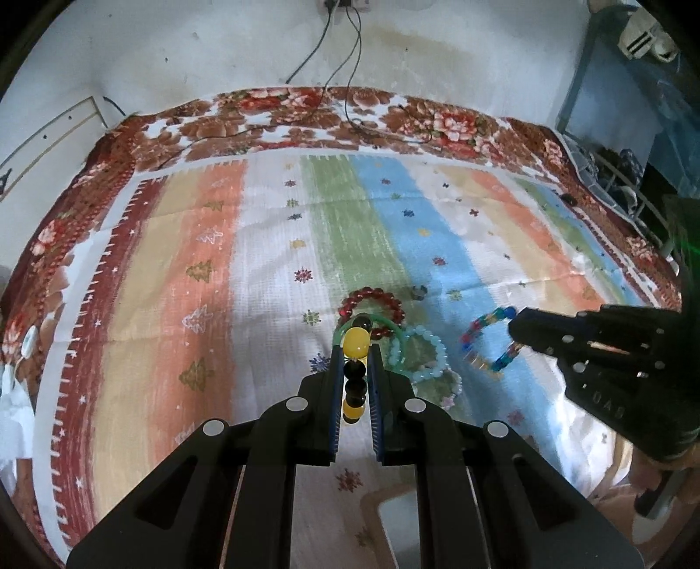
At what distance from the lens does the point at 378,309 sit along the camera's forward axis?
31.4 centimetres

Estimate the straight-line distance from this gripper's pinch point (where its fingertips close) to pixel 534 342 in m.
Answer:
0.11

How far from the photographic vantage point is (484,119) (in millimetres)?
791

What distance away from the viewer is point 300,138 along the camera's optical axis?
1.956ft

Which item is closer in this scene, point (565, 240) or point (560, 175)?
point (565, 240)

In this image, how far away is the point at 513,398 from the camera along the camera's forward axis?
25.2 centimetres

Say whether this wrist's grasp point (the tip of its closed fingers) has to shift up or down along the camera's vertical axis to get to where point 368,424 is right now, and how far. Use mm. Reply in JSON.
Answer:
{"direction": "down", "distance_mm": 91}

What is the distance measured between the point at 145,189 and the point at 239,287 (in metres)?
0.39

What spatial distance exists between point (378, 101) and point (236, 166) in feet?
1.89

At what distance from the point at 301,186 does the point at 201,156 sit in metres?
0.29

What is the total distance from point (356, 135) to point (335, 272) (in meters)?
0.51

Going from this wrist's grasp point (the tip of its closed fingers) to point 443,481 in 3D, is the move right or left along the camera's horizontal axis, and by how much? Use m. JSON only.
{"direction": "right", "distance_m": 0.020}

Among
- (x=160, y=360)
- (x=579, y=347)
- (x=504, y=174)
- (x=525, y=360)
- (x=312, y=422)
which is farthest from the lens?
(x=504, y=174)

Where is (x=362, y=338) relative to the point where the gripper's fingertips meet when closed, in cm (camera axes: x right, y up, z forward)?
(0.3, 1.3, -1.5)

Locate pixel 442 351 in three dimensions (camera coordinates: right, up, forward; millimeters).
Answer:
(99, -70, 286)

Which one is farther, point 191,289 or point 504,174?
point 504,174

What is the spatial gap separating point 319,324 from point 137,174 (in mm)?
607

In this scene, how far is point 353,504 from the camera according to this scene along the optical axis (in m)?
0.18

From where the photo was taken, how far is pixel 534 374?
0.27 m

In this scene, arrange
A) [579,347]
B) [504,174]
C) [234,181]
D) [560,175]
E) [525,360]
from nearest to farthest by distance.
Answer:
[579,347], [525,360], [234,181], [504,174], [560,175]

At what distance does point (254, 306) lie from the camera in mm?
290

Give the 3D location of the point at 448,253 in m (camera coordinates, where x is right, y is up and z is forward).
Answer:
(0.142, 0.054, 0.390)

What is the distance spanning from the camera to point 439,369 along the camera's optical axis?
0.27 metres

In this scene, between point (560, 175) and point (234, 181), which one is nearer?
point (234, 181)

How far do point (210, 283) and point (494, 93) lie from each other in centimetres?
127.9

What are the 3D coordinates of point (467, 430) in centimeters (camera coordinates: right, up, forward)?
(3.3, -4.2, 6.7)

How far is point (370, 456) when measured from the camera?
0.684ft
